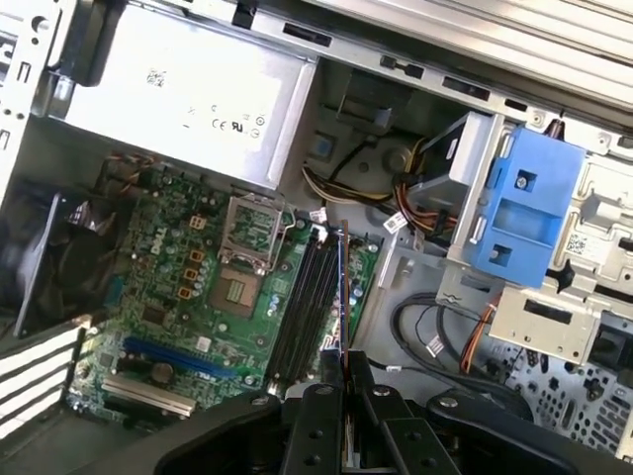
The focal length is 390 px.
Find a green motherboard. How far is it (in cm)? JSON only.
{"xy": [188, 301], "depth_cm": 37.2}
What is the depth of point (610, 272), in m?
0.225
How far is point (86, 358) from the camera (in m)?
0.375
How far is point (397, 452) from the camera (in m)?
0.082
